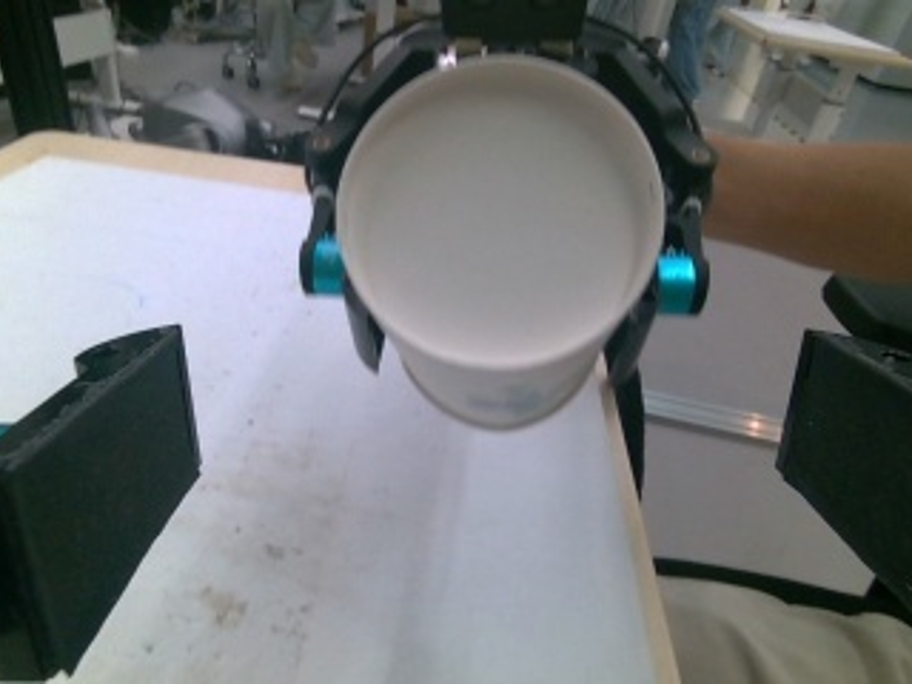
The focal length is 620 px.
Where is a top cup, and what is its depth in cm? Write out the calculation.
Location: (503, 200)
Opposite edges: (359, 140), (626, 316)
Size in pixels = √((626 − 359)² + (316 − 140)²) = 320 px
Real size ≈ 5.8 cm
Depth = focal length × real size / size in pixels = 620 × 5.8 / 320 = 11.2 cm
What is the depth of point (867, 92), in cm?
437.3
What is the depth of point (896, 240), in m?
0.33
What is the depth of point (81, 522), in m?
0.07
